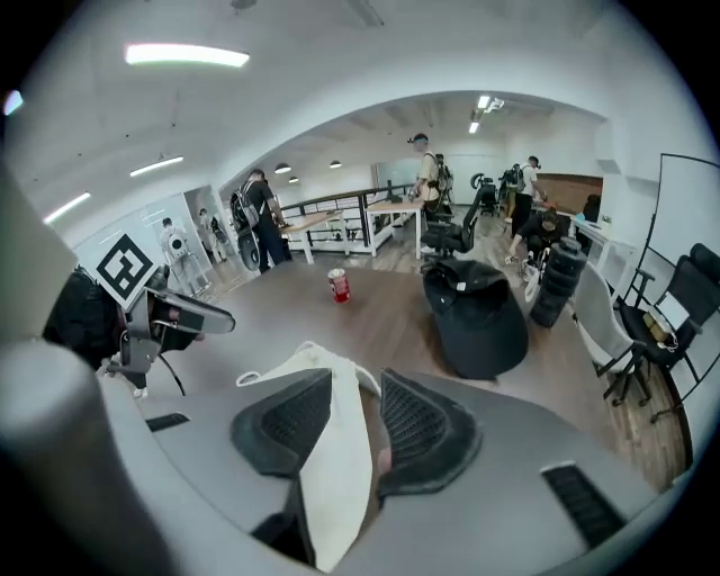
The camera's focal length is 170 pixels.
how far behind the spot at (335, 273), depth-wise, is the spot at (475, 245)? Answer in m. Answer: 2.054
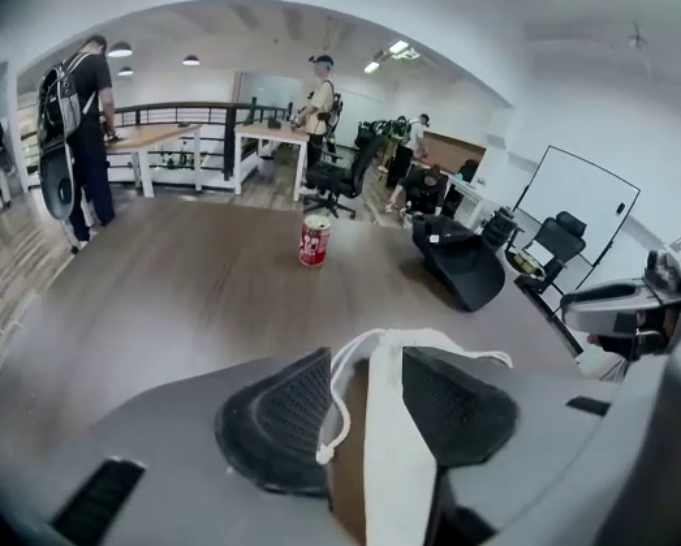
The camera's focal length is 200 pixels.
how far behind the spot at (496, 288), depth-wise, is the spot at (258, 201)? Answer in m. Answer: 1.701
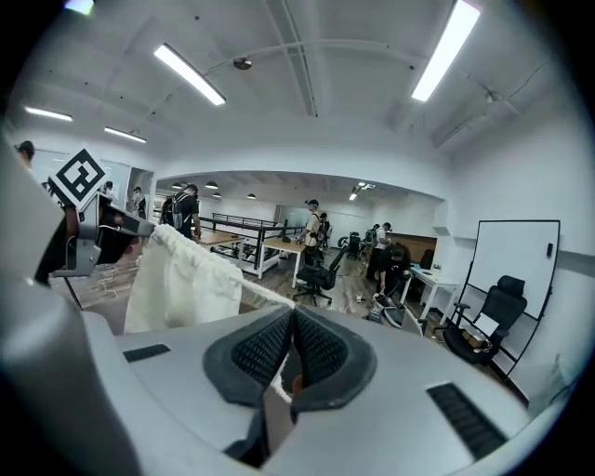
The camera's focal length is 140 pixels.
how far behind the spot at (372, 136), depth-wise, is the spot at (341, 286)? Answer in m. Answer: 0.768
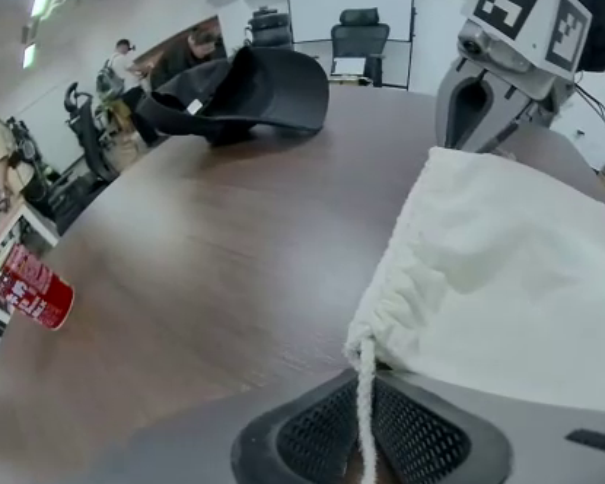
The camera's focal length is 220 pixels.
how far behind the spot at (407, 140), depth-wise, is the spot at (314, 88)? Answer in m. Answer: 0.058
